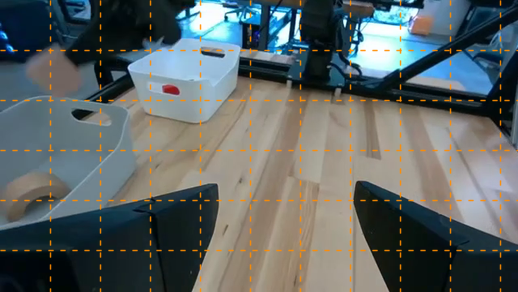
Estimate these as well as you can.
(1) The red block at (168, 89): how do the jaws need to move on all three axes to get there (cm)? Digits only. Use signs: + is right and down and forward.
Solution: (-15.9, -0.1, +32.6)
